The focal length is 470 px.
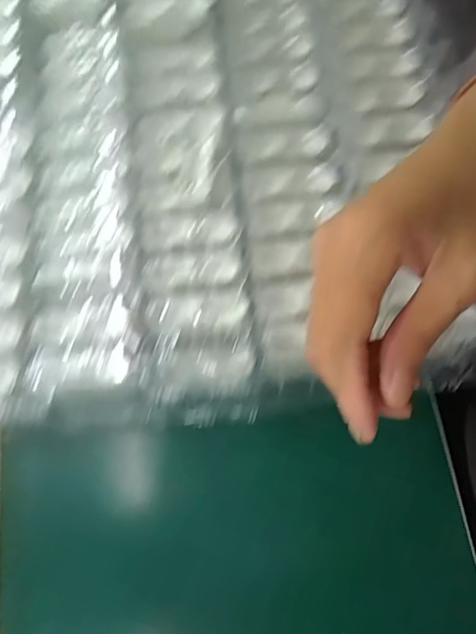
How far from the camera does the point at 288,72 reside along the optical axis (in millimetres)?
393

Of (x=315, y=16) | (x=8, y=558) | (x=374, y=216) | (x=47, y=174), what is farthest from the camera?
(x=315, y=16)

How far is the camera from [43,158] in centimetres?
37.7

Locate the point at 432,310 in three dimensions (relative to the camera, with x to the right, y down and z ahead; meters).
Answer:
(0.076, -0.001, 0.180)

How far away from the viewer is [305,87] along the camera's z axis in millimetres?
377

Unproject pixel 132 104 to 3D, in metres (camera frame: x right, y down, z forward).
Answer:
(-0.078, -0.158, 0.390)

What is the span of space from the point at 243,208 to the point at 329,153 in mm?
76

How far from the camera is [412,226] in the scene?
0.175 m

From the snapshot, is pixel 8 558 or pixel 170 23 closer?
pixel 8 558

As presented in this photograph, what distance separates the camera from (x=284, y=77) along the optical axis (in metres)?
0.388

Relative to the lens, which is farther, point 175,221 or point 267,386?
point 175,221

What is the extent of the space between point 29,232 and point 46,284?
4.8cm

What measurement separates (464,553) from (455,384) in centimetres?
10.9

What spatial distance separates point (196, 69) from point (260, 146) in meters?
0.090

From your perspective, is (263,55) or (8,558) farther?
(263,55)

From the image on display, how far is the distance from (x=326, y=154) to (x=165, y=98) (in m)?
0.134

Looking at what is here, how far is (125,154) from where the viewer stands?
14.45 inches

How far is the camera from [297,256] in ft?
1.070

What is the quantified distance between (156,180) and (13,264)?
0.117m

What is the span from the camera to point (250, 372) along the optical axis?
307mm

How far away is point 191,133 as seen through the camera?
359 millimetres

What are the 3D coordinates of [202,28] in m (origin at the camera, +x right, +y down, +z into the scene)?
(-0.025, -0.218, 0.399)

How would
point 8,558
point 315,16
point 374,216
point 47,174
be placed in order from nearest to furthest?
point 374,216 → point 8,558 → point 47,174 → point 315,16
